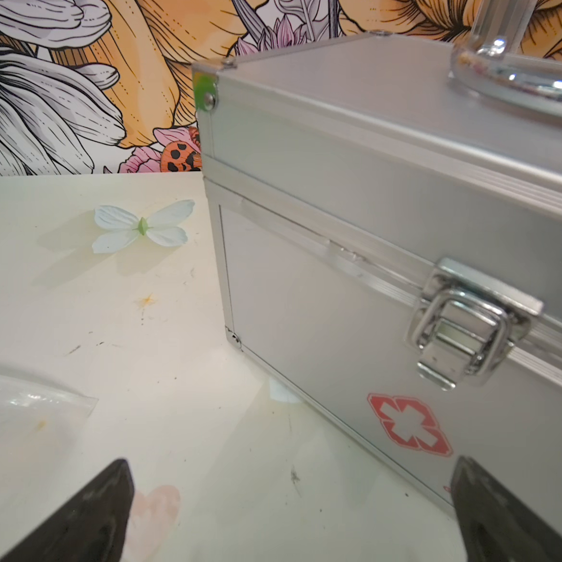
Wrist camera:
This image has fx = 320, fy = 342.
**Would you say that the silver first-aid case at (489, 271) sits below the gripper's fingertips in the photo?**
No.

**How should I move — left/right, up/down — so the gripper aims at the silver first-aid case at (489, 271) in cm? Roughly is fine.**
Roughly 6 cm to the right and 5 cm up.

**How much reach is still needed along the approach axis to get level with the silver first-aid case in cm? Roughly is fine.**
Still 2 cm.

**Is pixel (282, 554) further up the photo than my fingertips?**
No.

